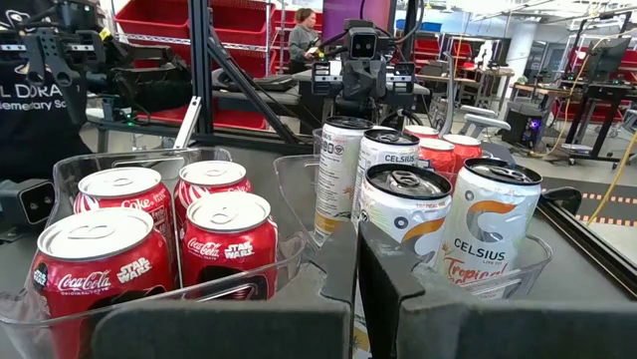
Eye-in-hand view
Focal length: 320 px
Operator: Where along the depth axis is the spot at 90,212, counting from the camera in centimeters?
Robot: 19.7 cm
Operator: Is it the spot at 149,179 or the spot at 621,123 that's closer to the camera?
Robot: the spot at 149,179
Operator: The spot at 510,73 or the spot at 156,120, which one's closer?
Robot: the spot at 156,120
